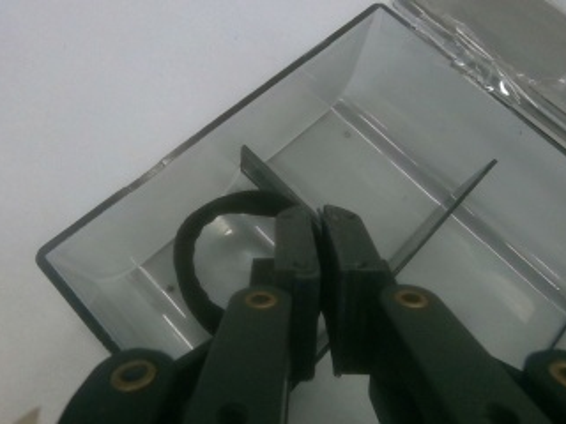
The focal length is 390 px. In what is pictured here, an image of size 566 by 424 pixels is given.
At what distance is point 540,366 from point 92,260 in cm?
10.4

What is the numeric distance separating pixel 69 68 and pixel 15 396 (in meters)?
0.124

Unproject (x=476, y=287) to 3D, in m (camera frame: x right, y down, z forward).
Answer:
(0.069, 0.027, 0.137)

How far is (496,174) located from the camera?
0.446 ft

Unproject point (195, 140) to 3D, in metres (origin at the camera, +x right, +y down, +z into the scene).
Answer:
(-0.022, -0.018, 0.098)

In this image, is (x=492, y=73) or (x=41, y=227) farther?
(x=41, y=227)

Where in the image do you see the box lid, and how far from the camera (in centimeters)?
(543, 60), 18.3 centimeters

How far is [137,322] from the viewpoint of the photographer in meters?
0.125

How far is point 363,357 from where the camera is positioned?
7.5 centimetres

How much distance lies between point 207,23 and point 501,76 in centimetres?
12.4

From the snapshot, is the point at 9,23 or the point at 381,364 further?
the point at 9,23

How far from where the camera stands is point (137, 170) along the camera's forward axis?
0.474 feet

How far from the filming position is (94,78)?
15.7cm

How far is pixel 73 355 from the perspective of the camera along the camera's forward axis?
120 millimetres

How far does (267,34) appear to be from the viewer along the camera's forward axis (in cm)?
17.5

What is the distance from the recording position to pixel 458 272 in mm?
138

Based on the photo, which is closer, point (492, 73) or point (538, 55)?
point (492, 73)
